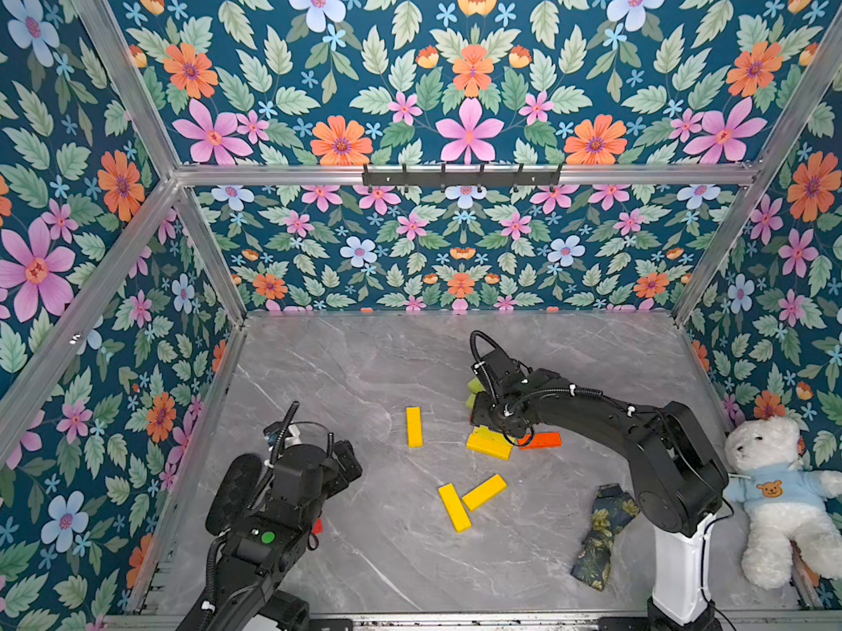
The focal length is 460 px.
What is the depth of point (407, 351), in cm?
115.0
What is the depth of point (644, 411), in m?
0.570
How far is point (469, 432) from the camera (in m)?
0.993
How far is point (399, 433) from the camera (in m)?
1.003
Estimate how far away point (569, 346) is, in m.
1.157
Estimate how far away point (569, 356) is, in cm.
114.5
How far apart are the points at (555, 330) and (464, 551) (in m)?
0.603
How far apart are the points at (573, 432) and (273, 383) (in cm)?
73.0
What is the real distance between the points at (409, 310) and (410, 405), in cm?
31.9
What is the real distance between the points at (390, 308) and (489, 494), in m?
0.582
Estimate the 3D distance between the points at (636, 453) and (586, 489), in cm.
44.1
